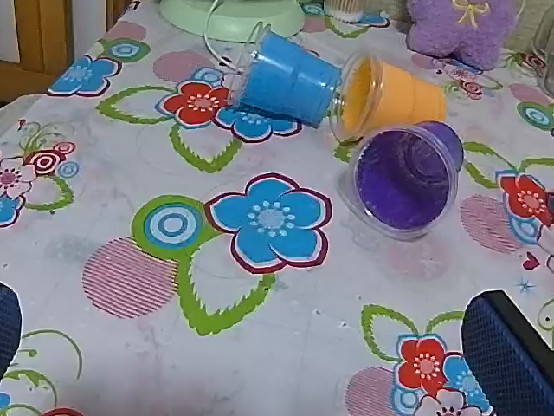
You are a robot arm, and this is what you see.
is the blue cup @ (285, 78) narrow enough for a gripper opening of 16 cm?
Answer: yes
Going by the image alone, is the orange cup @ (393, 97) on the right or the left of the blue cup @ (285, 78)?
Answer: right
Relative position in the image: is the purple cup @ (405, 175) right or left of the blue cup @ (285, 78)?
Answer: right
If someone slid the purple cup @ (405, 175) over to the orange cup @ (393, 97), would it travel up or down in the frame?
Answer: up
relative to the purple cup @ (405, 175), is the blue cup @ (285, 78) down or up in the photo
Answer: up
